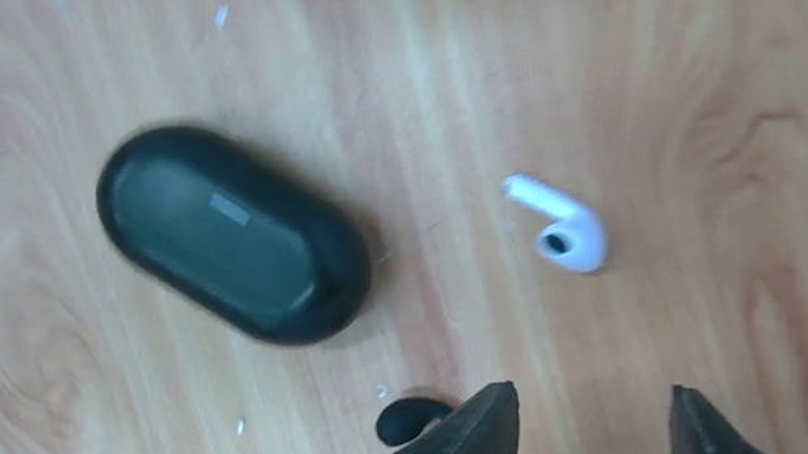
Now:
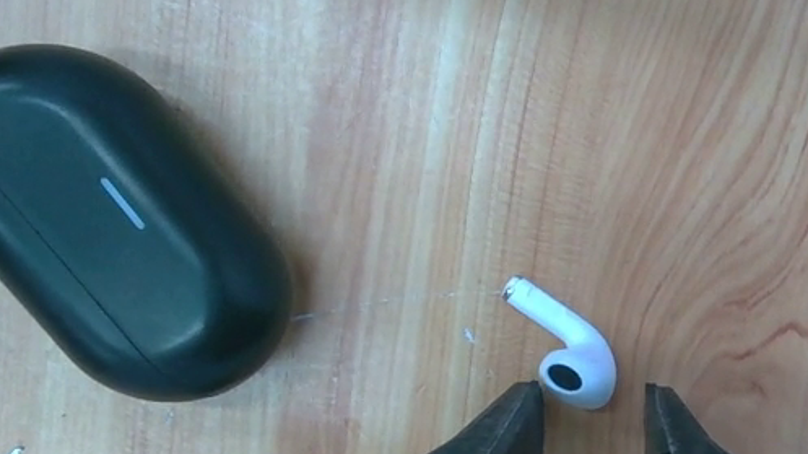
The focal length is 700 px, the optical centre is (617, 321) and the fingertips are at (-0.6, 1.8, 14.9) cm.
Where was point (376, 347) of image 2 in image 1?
[444, 260]
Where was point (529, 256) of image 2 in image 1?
[525, 148]
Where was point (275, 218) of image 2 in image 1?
[336, 195]
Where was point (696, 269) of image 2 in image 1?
[659, 101]
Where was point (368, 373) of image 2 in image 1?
[446, 282]
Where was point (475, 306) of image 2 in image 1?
[502, 201]
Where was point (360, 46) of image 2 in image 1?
[342, 42]
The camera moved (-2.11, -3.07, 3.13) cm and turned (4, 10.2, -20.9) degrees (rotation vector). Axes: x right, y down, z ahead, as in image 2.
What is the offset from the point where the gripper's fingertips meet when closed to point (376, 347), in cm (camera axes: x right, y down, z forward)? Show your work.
Same point in image 1: (444, 260)
Lens distortion: small
Corrected for the turn = (444, 260) rotated by (-4, -10.2, 20.9) degrees = (336, 222)
Shift in y = 222 - 347 = -125 px
Pixels from centre = 222 - 321 = -99 px
Depth = (focal length · move down - pixels from centre · move ahead) / shift = (700 · (-3.07) - (-99) · 3.13) / (-125) = (-2149 - (-309.87)) / (-125) = -1839.13 / (-125) = 14.7 cm
Right of the camera = (x - centre x) · depth / focal length = (376 - 617) · 14.7 / 700 = -5.1 cm
Down from the camera = (y - centre y) · depth / focal length = (347 - 321) · 14.7 / 700 = 0.5 cm
From the fingertips = (right, down, depth) - fingertips = (-5.1, 0.5, 14.7) - (-0.6, 1.8, 14.9) = (-4.5, -1.3, -0.2) cm
Would the fingertips close on that exact spot? maybe
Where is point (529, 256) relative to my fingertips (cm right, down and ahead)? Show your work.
Same point in image 1: (525, 148)
Lens distortion: small
Corrected for the turn = (525, 148) rotated by (-4, -10.2, 20.9) degrees = (461, 149)
Shift in y = 149 - 256 = -107 px
Pixels from centre = 149 - 321 = -172 px
Depth = (focal length · move down - pixels from centre · move ahead) / shift = (700 · (-3.07) - (-172) · 3.13) / (-107) = (-2149 - (-538.36)) / (-107) = -1610.64 / (-107) = 15.1 cm
Right of the camera = (x - centre x) · depth / focal length = (529 - 617) · 15.1 / 700 = -1.9 cm
Down from the camera = (y - centre y) · depth / focal length = (256 - 321) · 15.1 / 700 = -1.4 cm
From the fingertips = (right, down, depth) - fingertips = (-1.9, -1.4, 15.1) - (-0.6, 1.8, 14.9) = (-1.3, -3.2, 0.2) cm
Would the fingertips close on that exact spot? no
